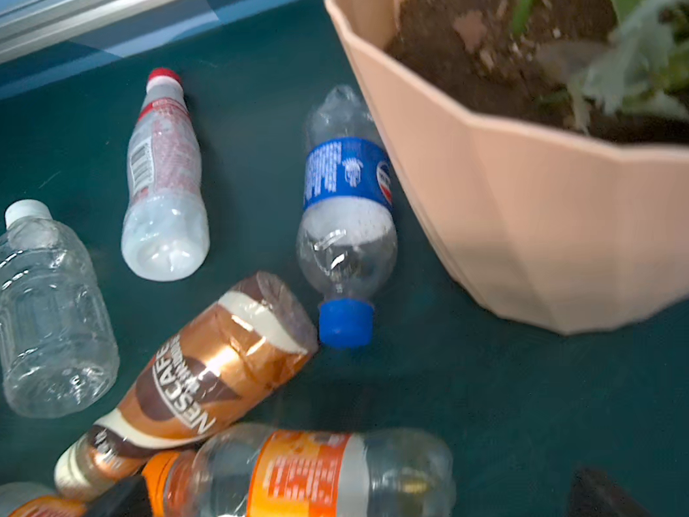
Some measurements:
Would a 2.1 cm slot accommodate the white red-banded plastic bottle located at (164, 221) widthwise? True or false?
false

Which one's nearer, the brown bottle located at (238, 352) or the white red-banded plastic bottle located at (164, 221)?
brown bottle

